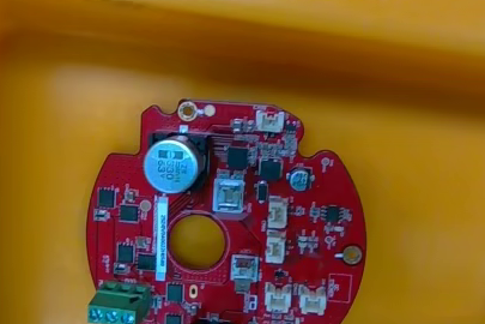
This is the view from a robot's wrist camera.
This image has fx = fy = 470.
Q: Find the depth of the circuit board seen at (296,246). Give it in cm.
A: Its depth is about 15.1cm.
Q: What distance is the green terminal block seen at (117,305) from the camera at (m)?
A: 0.144m from the camera.
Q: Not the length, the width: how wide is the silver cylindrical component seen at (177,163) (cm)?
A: That'd be about 1.6cm.
